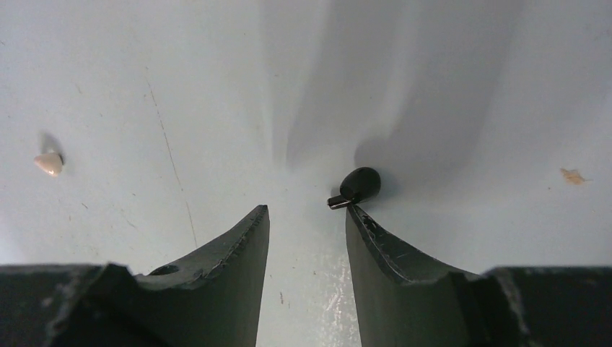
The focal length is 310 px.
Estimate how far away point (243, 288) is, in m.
0.087
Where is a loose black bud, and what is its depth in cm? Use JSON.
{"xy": [359, 183], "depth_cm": 13.7}
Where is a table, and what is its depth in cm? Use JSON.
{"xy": [130, 87], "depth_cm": 18.0}
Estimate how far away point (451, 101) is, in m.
0.115
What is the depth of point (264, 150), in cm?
16.0
